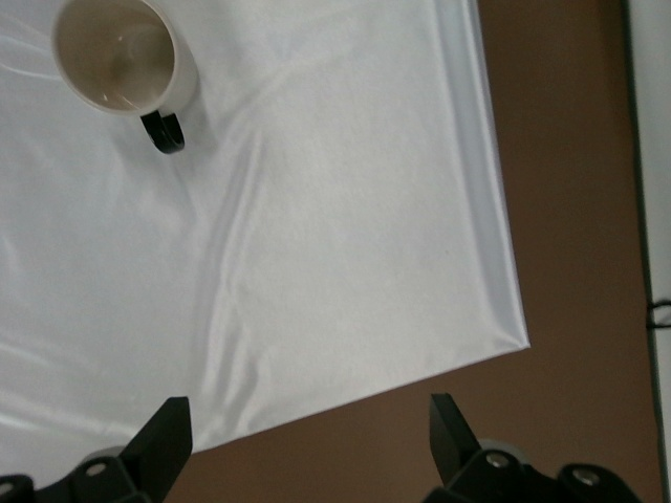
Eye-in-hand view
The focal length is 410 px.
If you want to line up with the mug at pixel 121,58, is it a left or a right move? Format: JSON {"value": "left"}
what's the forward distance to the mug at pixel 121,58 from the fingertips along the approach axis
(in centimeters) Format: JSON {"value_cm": 24.7}
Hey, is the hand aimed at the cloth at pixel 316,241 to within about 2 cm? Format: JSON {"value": false}
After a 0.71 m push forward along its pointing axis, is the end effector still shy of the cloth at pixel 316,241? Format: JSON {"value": false}
